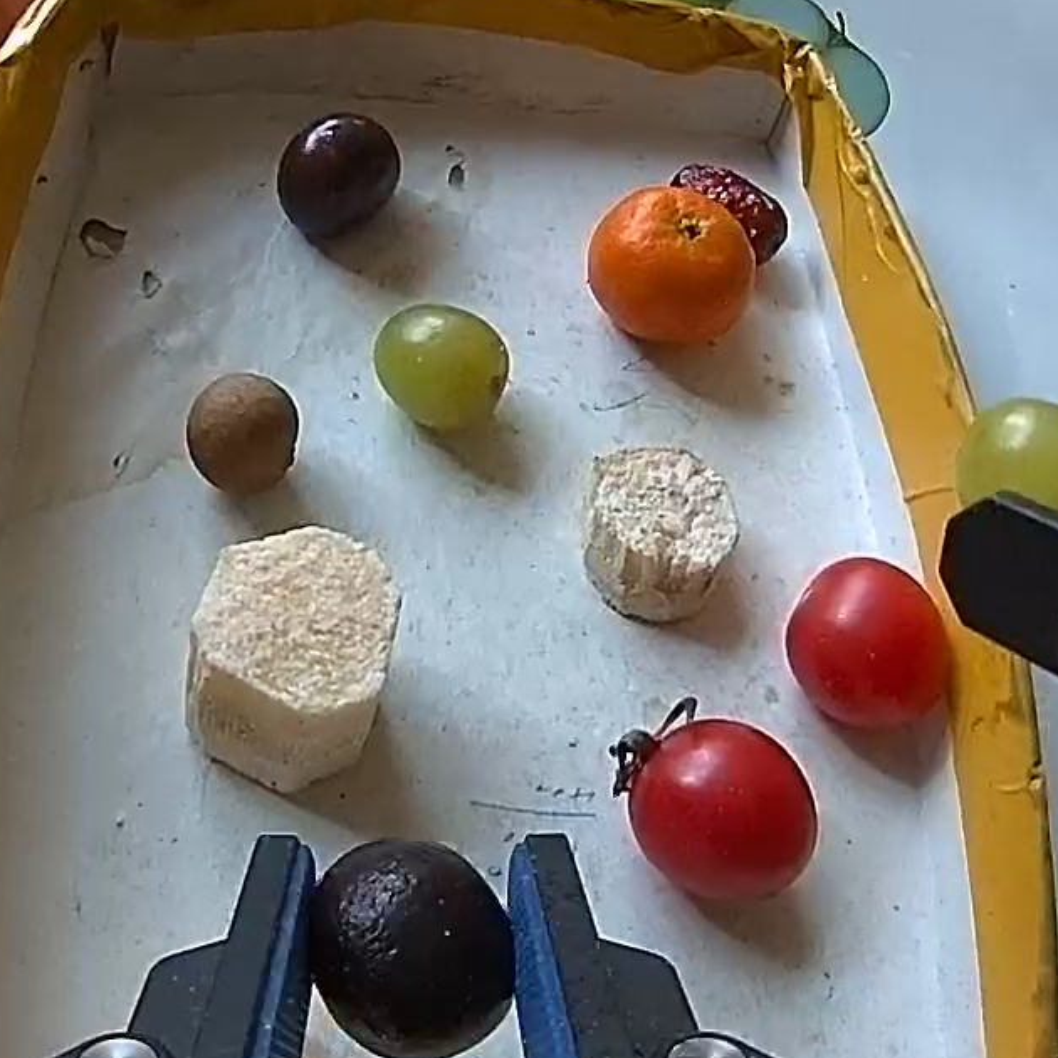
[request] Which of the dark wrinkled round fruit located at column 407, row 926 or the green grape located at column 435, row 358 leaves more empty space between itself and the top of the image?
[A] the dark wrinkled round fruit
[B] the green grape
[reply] [A] the dark wrinkled round fruit
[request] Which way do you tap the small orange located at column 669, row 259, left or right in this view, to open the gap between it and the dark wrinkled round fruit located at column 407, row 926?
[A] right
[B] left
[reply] [A] right
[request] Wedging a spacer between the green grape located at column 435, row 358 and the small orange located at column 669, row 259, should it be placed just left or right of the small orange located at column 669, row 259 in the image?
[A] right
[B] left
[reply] [B] left
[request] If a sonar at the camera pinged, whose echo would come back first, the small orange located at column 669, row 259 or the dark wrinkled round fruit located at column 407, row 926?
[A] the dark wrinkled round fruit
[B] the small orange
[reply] [A] the dark wrinkled round fruit
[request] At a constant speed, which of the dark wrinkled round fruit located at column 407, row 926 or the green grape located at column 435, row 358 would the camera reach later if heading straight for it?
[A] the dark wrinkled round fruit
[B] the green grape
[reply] [B] the green grape
